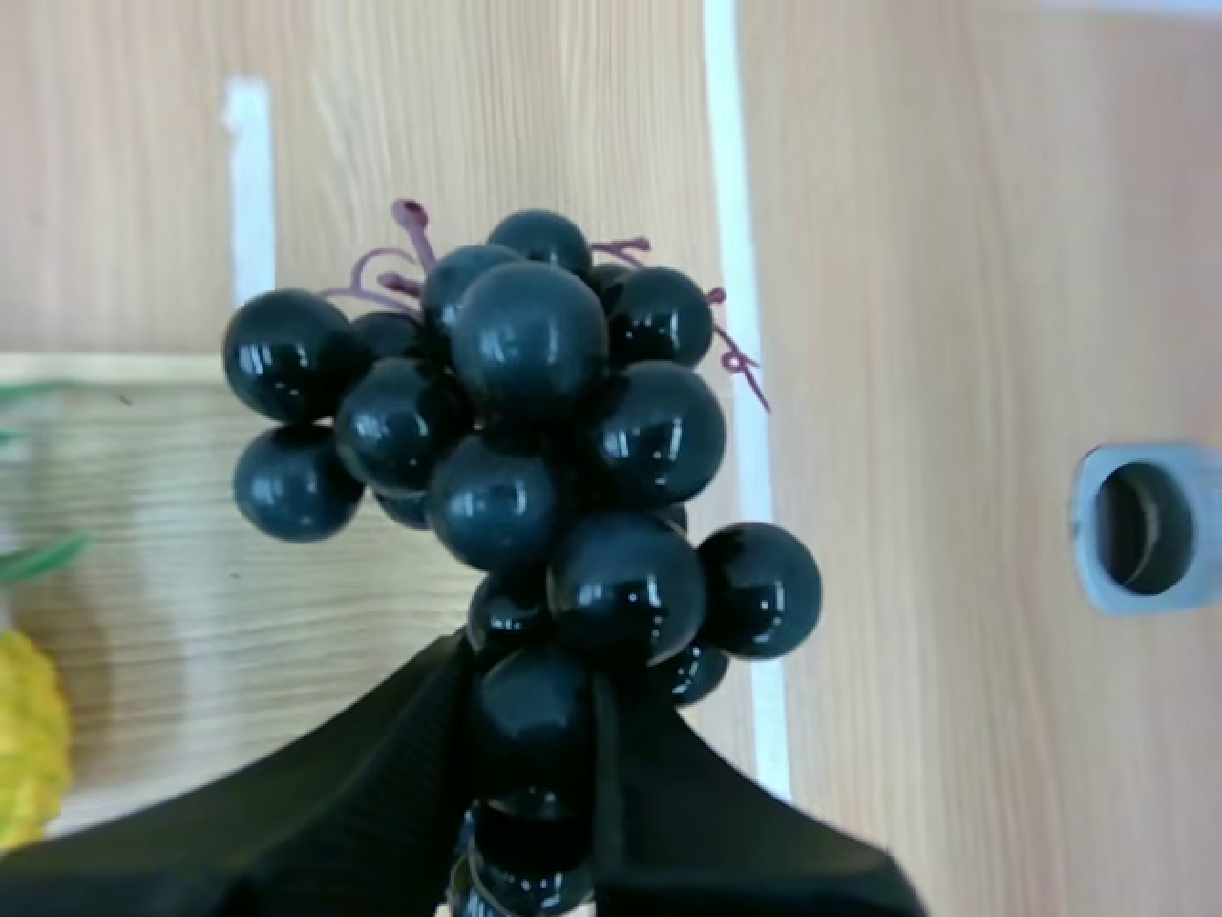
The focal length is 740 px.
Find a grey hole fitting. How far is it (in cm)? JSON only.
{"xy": [1144, 528], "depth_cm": 30.7}
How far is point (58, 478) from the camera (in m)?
0.215
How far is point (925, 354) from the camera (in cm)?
28.9
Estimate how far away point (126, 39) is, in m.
0.233
